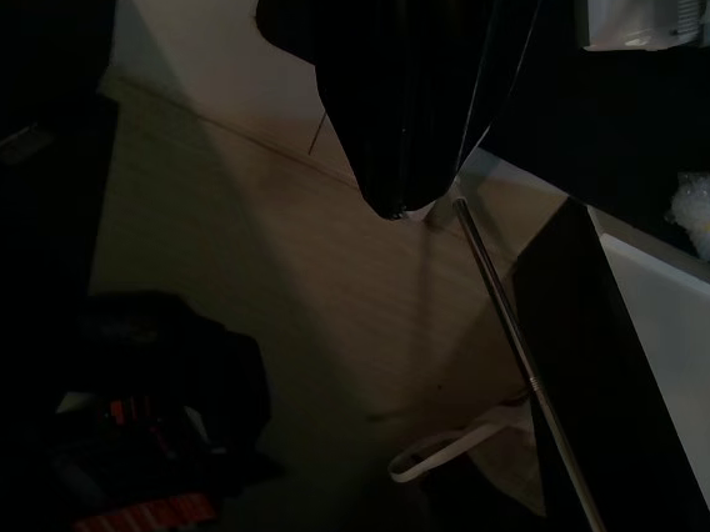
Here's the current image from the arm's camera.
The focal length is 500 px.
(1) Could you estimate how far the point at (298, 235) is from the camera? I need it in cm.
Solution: 92.7 centimeters
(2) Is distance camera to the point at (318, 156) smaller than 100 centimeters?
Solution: yes
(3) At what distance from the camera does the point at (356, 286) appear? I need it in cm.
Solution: 97.5 centimeters
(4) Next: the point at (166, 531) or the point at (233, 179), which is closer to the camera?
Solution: the point at (233, 179)
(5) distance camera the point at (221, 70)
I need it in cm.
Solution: 77.5 centimeters
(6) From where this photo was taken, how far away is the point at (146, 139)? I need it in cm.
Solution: 86.6 centimeters
